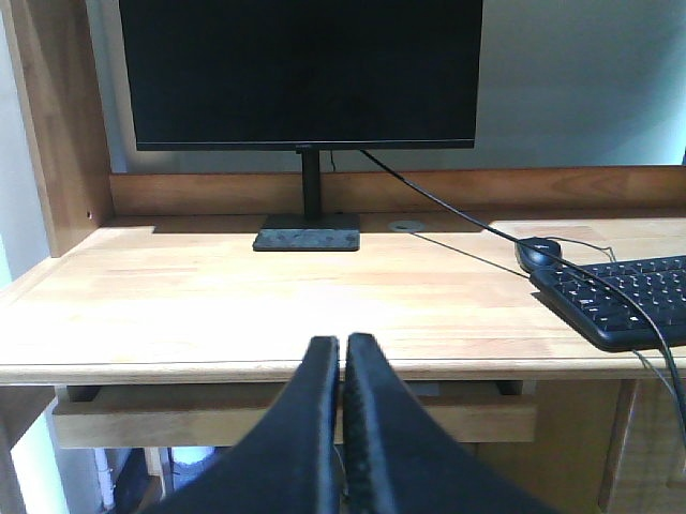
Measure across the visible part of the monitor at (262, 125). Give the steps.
True span ≈ 52.2 cm
Edge pixels: (134, 125), (475, 125)
Span in the image = 475 - 134 = 341 px
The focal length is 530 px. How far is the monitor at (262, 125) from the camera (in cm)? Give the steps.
Distance from the camera = focal length · true span / span in the image = 530 · 52.2 / 341 = 81.1 cm
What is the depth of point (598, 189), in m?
1.013
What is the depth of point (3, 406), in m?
0.613
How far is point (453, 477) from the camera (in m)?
0.066
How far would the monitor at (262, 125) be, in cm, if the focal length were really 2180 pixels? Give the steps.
Distance from the camera = focal length · true span / span in the image = 2180 · 52.2 / 341 = 333.7 cm
